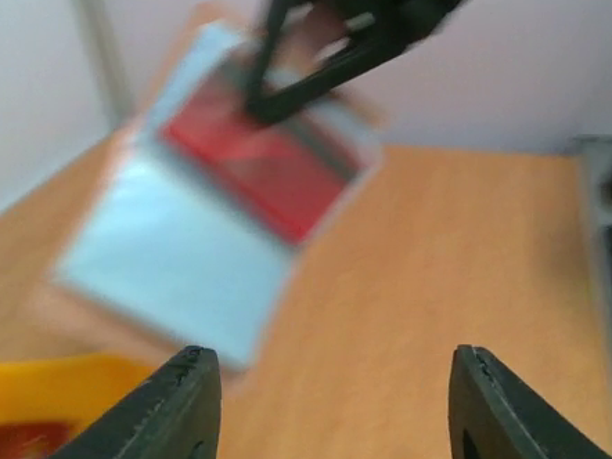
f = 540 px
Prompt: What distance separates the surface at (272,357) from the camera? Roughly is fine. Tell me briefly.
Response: Roughly 468mm from the viewpoint.

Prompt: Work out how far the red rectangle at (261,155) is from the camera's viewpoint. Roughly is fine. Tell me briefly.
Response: Close to 249mm.

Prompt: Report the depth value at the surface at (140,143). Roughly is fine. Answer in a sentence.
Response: The depth is 238mm.

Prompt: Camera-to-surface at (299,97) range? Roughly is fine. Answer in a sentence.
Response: Its depth is about 236mm.

